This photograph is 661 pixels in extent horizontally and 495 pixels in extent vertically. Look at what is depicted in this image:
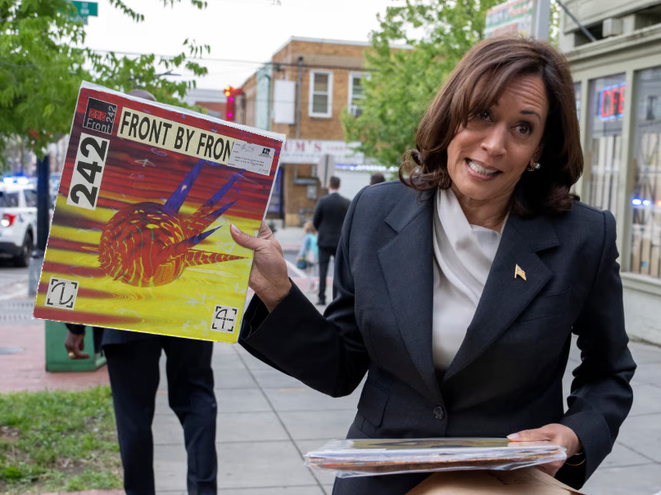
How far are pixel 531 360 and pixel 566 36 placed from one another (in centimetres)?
1356

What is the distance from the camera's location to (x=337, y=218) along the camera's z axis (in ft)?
46.9

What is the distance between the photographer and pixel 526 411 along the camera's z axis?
2.03m

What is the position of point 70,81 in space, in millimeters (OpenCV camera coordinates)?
(-1702, -1085, 5849)

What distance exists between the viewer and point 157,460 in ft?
20.7

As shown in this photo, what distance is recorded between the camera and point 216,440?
6807 millimetres

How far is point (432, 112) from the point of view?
2101mm

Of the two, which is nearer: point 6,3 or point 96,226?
point 96,226

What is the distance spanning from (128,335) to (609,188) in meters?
9.36

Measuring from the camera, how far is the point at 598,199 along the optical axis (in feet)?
42.2

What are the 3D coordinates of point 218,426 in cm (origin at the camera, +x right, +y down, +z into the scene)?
(-92, 146, 722)

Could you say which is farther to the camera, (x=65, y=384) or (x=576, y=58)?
(x=576, y=58)

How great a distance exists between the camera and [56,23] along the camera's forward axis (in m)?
6.41

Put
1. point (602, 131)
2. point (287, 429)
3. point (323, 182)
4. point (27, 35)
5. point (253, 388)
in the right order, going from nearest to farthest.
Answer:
point (27, 35) → point (287, 429) → point (253, 388) → point (602, 131) → point (323, 182)

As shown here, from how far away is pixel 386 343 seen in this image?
2.03 metres

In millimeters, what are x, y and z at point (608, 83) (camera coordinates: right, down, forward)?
(3870, -2275, 12364)

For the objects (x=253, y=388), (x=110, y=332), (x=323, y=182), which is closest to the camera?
(x=110, y=332)

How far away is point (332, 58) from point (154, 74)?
35.7m

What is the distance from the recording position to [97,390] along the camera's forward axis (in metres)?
8.07

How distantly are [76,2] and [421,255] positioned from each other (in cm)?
545

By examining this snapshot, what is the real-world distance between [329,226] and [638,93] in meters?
5.16

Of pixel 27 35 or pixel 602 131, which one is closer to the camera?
pixel 27 35

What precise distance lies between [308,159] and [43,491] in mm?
34307
